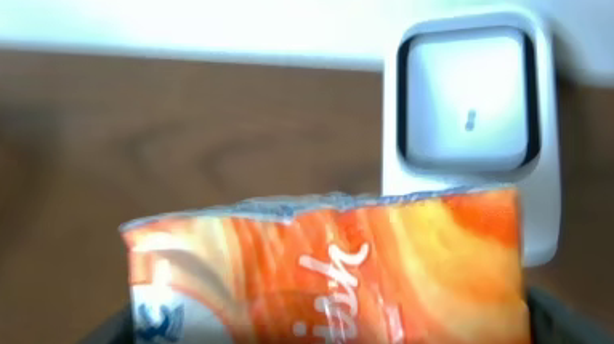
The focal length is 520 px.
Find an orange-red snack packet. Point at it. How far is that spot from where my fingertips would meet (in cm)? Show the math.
Where the fingertips would meet: pixel (319, 340), depth ~ 9.5 cm
Orange-red snack packet: pixel (331, 312), depth ~ 7.7 cm
Ahead = object depth - fingertip depth = 7.7 - 9.5 = -1.8 cm
Right of the fingertips ~ 0.2 cm
Down from the fingertips ~ -1.1 cm
Total distance = sqrt(ahead**2 + right**2 + down**2) = sqrt((-1.8)**2 + 0.2**2 + (-1.1)**2) = 2.1 cm
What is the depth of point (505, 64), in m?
0.265
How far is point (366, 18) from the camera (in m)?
0.355
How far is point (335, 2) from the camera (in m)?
0.350
